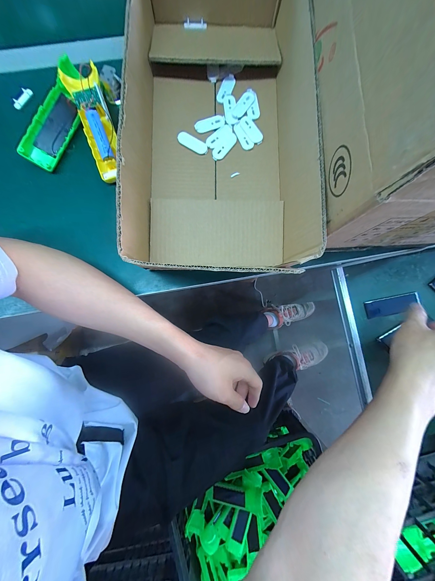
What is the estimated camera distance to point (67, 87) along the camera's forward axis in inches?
11.39

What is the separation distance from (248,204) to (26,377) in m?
0.36

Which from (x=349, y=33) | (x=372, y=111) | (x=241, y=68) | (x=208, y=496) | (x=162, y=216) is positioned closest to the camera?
(x=372, y=111)

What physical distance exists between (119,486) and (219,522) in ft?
1.14

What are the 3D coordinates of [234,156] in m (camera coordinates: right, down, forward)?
(0.027, -0.214, 0.319)

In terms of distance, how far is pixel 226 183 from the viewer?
12.31 inches

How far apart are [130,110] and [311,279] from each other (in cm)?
94.0

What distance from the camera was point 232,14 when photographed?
333 millimetres

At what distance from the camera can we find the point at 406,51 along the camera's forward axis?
0.13 metres

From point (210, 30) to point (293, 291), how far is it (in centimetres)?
92.7

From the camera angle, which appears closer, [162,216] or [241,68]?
[162,216]

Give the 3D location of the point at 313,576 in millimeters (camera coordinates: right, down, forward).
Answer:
(76, 224, 157)

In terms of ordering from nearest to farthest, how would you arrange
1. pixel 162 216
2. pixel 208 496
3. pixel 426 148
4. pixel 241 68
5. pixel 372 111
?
pixel 426 148 < pixel 372 111 < pixel 162 216 < pixel 241 68 < pixel 208 496

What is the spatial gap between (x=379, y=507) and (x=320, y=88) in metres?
0.42

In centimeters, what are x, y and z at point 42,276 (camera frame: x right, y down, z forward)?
(-19.8, -1.5, 22.6)

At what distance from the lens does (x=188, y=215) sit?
293mm

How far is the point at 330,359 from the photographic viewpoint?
1057 millimetres

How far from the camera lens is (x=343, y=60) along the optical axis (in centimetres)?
18.9

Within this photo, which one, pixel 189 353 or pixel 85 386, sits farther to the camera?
pixel 85 386

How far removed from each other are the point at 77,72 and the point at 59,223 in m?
0.23

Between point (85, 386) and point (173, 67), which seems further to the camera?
point (85, 386)

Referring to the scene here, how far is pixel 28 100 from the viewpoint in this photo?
1.069ft

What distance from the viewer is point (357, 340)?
328 millimetres
